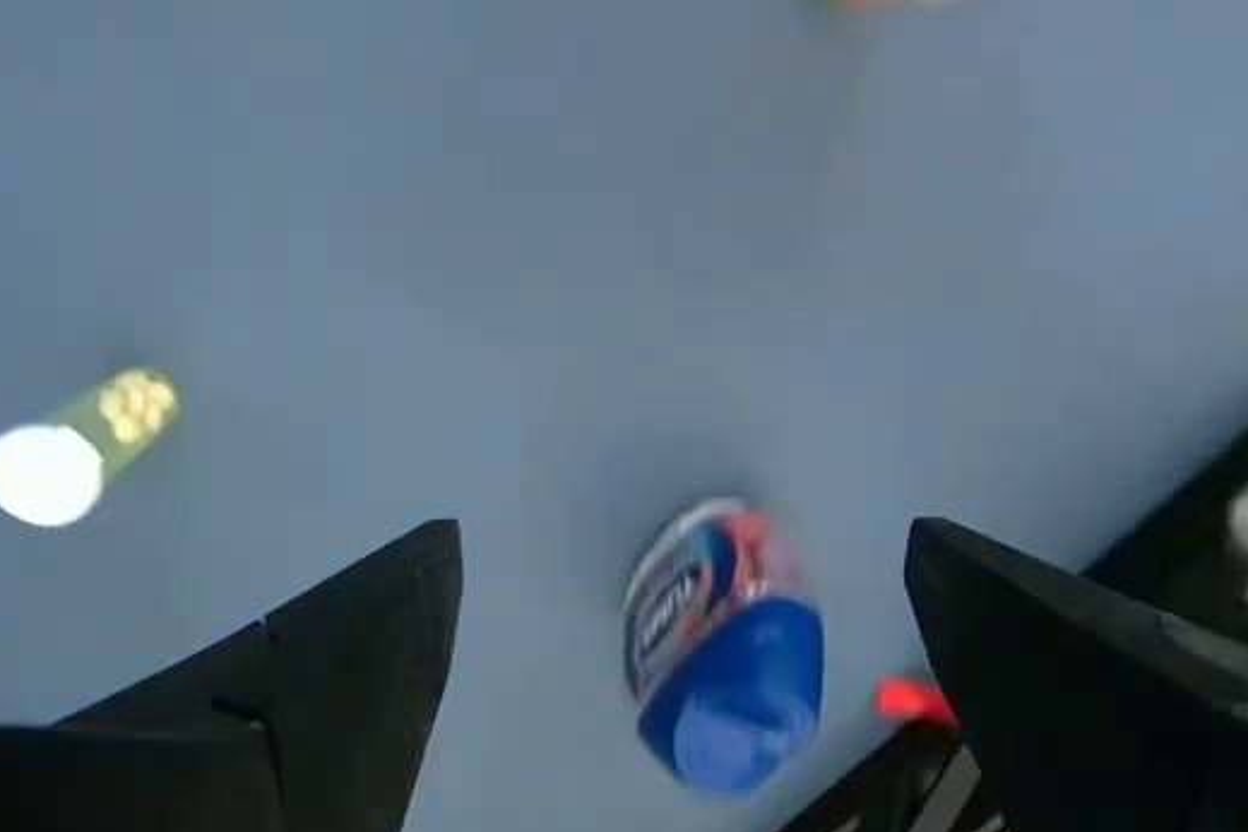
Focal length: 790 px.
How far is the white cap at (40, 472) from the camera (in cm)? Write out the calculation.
True size ≈ 2.7 cm
Endpoints: (40, 426), (40, 525)
Size in pixels = 525 - 426 = 99 px
Depth = focal length · true size / size in pixels = 790 · 2.7 / 99 = 21.5 cm
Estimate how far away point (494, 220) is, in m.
0.250
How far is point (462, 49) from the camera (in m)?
0.232
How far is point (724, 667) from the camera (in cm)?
21.6
